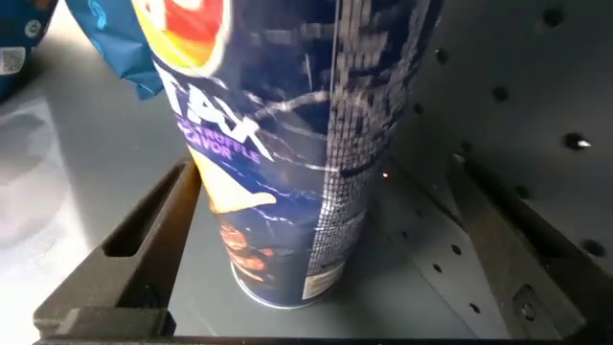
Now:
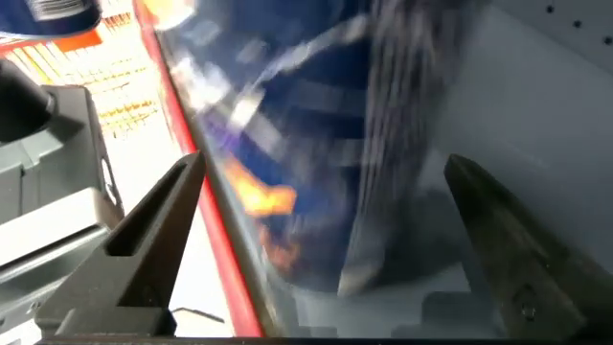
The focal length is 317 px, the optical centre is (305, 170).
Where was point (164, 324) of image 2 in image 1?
on the gripper
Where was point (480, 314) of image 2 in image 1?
out of view
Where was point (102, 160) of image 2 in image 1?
out of view
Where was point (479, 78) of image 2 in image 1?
hidden
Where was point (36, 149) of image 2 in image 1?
out of view
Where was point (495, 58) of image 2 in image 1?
hidden
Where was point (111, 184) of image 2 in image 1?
out of view
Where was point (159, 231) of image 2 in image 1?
on the gripper
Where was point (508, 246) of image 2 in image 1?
on the gripper
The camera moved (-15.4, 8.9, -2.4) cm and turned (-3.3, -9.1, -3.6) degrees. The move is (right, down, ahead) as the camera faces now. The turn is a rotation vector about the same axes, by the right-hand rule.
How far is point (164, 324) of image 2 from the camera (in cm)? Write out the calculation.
In image 1: it moves with the camera, so can't triangulate
Depth by eye ≈ 6.2 cm
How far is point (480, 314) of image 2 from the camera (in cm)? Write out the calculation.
In image 1: out of view, so can't triangulate
Depth by eye ≈ 15.7 cm
